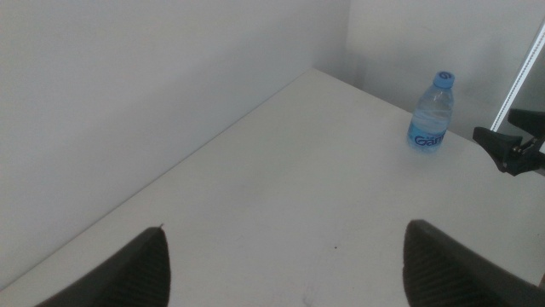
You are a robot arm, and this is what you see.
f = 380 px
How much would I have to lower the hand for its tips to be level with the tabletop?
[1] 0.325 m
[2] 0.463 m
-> [2] 0.463 m
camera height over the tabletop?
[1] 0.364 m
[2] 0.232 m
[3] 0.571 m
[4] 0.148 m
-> [3] 0.571 m
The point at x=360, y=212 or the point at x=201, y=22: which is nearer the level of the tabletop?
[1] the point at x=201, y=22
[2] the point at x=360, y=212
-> [2] the point at x=360, y=212
